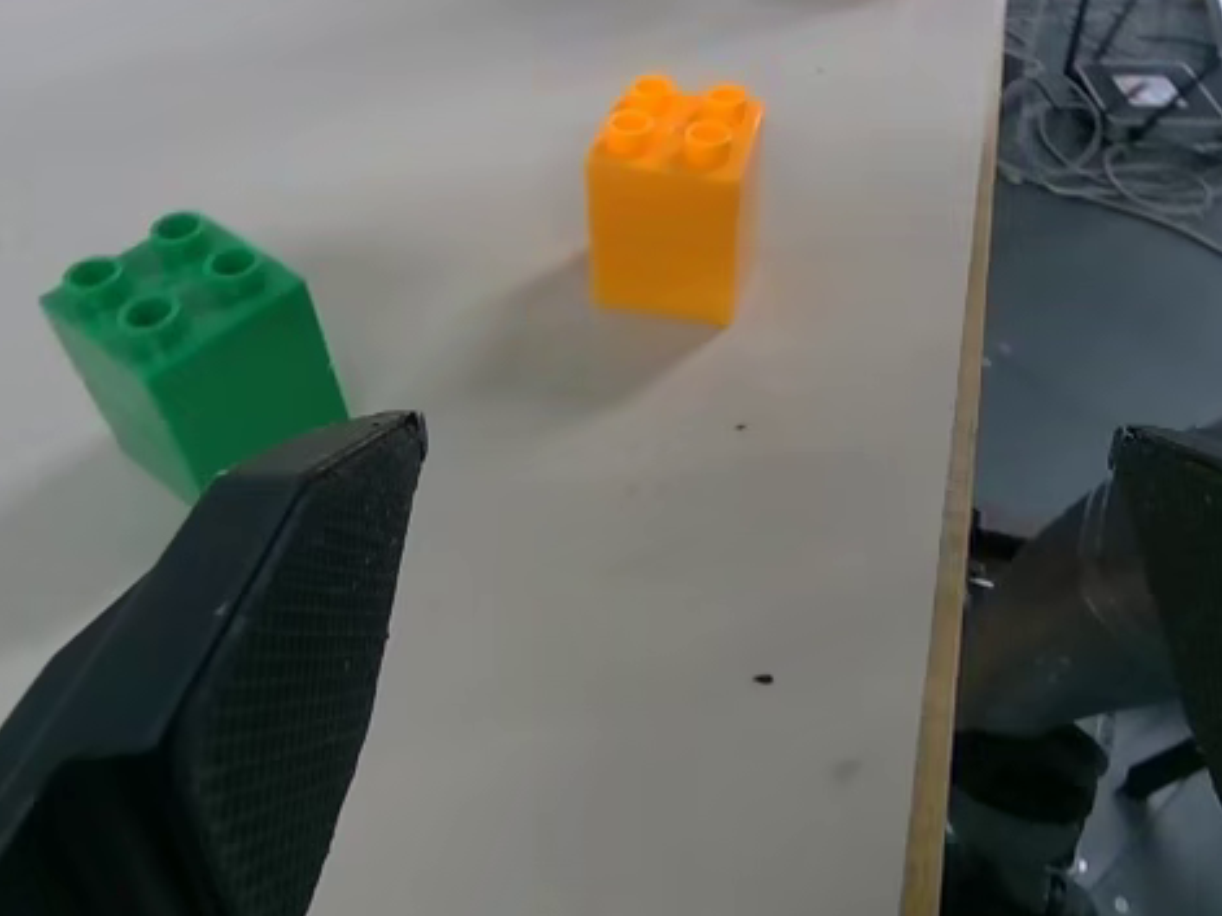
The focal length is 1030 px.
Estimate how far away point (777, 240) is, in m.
0.236
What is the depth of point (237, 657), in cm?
6.3
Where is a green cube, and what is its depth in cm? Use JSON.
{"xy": [193, 343], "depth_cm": 16.5}
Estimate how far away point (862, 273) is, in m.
0.226
